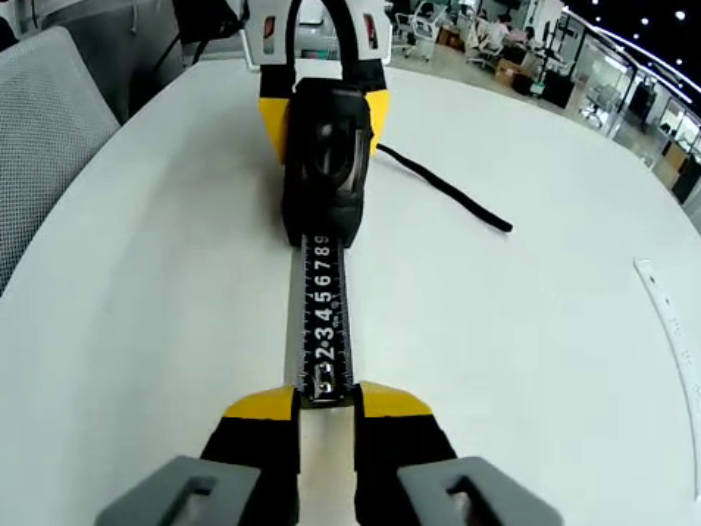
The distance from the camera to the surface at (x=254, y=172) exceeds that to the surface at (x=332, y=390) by 104 millimetres.
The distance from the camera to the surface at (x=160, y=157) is 226 millimetres.
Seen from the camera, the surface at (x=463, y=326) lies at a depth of 170 millimetres.
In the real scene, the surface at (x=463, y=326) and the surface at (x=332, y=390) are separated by 87 millimetres, point to point.
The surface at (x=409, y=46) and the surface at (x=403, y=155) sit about 4574 millimetres from each other.
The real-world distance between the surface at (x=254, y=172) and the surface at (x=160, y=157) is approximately 94 millimetres.
